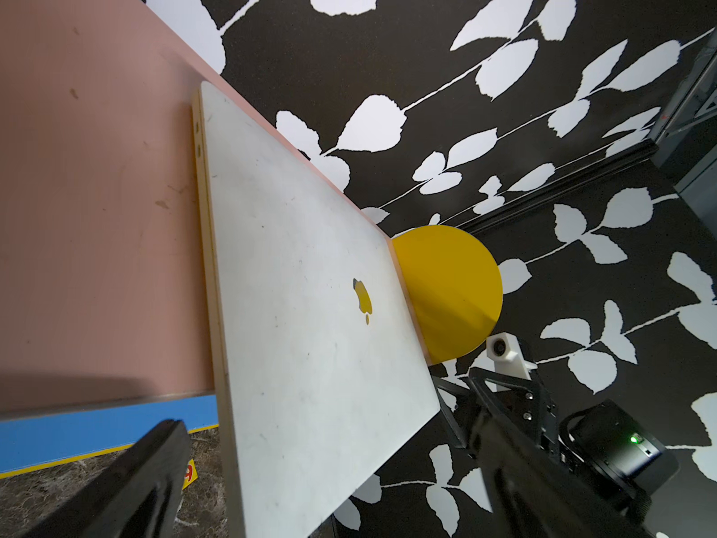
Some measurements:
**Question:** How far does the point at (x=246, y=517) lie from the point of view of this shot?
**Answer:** Approximately 9.4 centimetres.

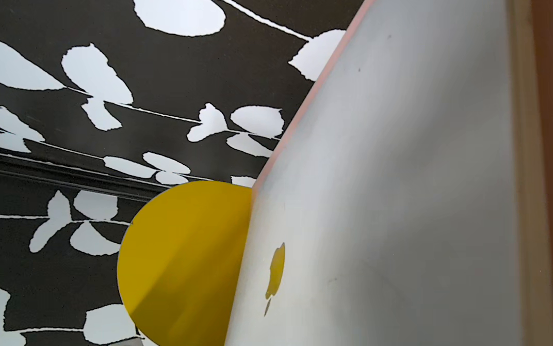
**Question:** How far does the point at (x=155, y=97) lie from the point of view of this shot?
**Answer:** Approximately 50.8 centimetres.

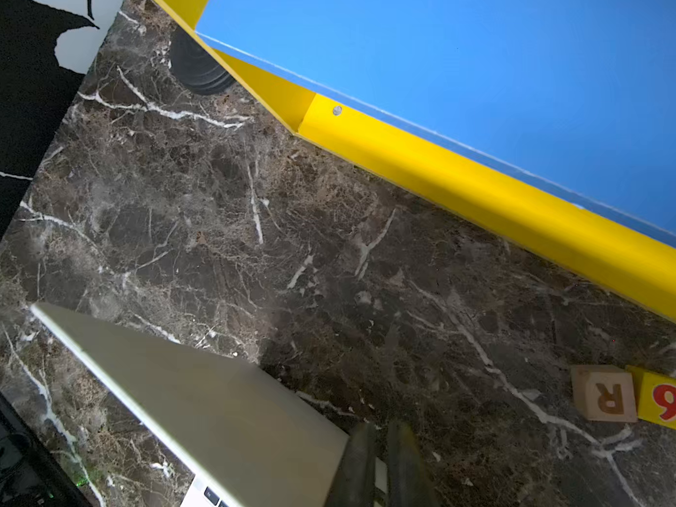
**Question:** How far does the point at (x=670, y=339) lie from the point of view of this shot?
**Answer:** Approximately 21.5 centimetres.

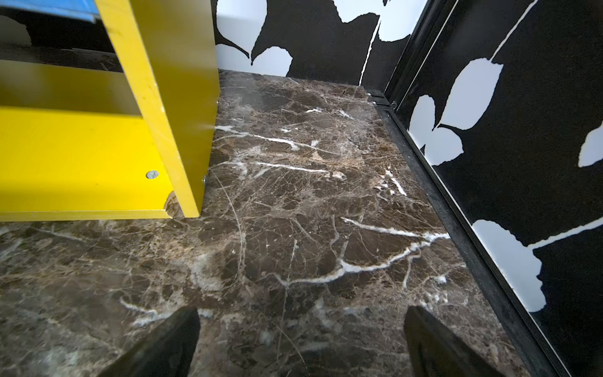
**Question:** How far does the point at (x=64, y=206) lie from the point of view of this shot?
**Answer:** Approximately 16.1 centimetres.

